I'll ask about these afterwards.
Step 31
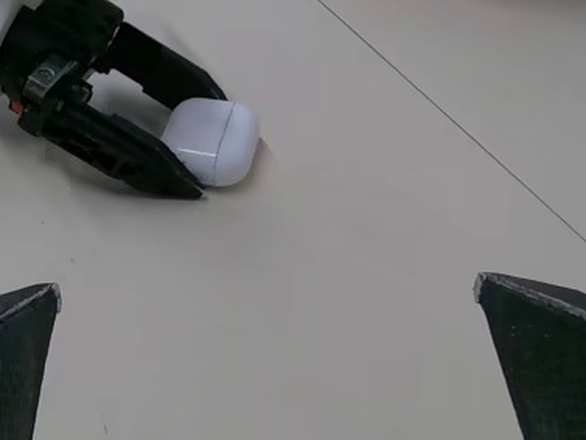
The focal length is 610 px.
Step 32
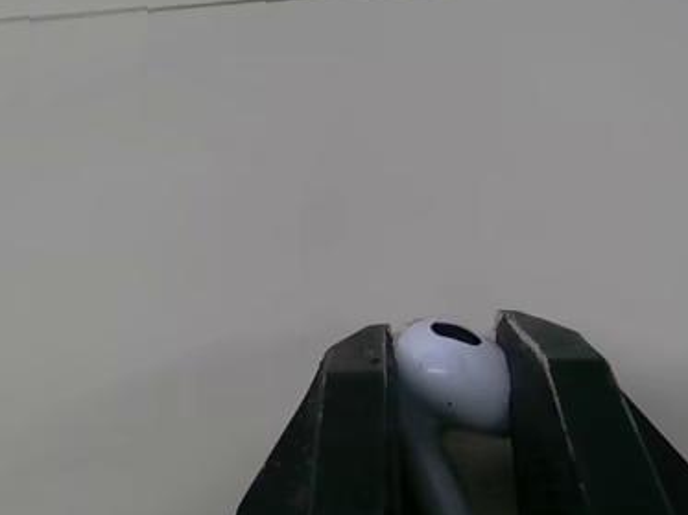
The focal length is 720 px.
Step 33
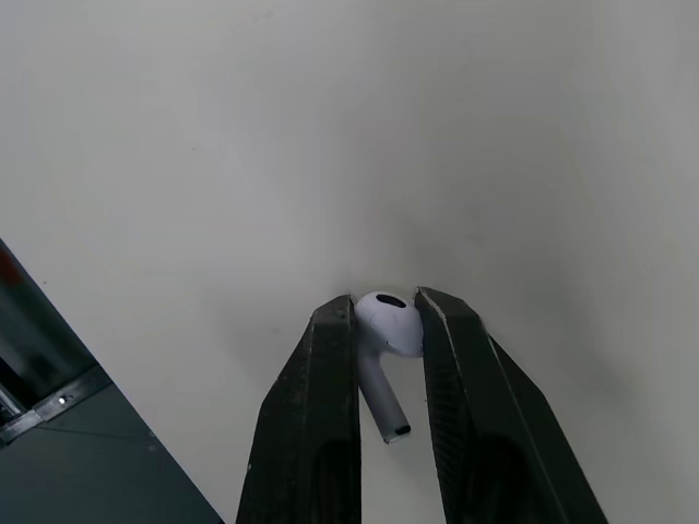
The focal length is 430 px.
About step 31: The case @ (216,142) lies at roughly 12.0in from the camera.
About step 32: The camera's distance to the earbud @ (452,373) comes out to 3.4in.
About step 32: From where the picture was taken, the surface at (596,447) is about 2.6in away.
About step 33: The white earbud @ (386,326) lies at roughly 3.6in from the camera.
